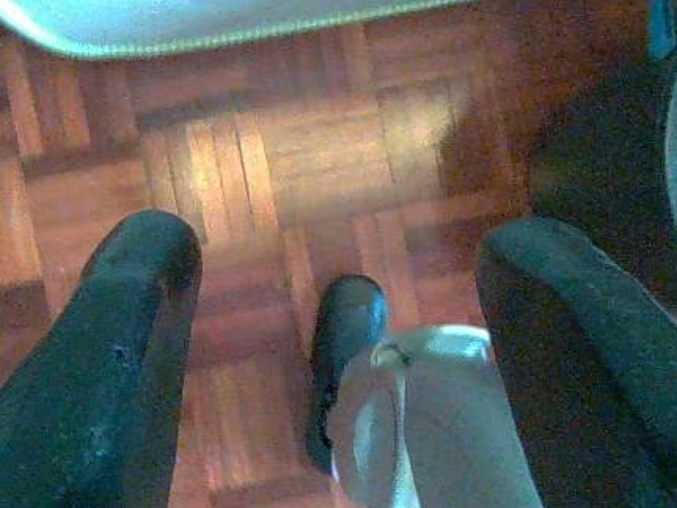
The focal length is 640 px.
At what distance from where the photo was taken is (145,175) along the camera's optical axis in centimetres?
62.5

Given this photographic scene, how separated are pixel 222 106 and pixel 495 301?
0.565 m

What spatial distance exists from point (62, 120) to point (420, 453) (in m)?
0.506

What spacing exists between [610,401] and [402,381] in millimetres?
245

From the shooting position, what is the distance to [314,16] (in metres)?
0.583

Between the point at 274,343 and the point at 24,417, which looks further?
the point at 274,343

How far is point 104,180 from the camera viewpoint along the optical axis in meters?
0.622

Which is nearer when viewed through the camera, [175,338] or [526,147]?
[175,338]

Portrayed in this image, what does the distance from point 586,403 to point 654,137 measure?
14.82 inches

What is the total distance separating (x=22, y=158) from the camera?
613mm

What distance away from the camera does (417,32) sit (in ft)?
2.087

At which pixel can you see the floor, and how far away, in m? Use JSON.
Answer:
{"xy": [110, 106], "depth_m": 0.615}

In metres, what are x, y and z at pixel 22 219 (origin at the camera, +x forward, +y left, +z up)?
(0.619, 0.320, 0.034)

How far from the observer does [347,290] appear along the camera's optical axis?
24.70 inches

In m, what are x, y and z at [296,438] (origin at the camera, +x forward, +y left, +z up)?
(0.660, 0.045, -0.187)

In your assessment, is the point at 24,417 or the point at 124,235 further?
the point at 124,235

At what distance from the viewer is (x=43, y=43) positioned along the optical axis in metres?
0.504

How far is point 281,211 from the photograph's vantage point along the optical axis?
2.104 feet
